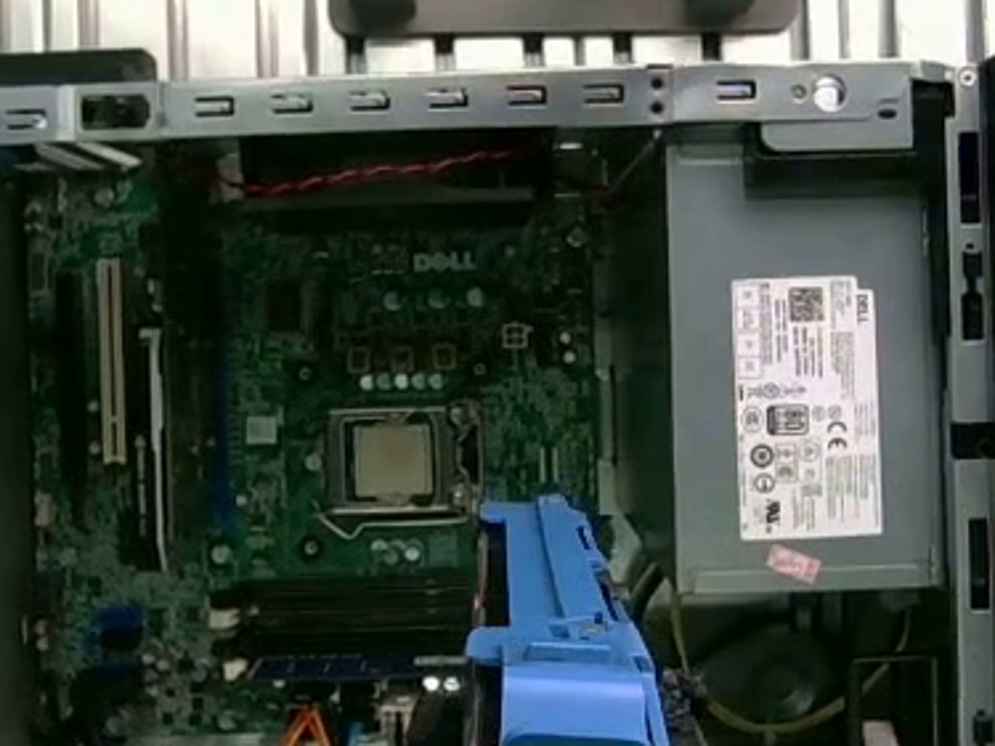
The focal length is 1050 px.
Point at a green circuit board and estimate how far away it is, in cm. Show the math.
Pixel: (282, 394)
Edge pixels: (34, 452), (597, 442)
Apparent size = √((597 − 34)² + (452 − 442)²) = 563 px
Actual size ≈ 24.2 cm
Distance = focal length × actual size / apparent size = 1050 × 24.2 / 563 = 45.1 cm
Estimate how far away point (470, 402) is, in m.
0.45
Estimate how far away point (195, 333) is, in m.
0.41
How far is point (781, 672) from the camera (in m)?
0.46
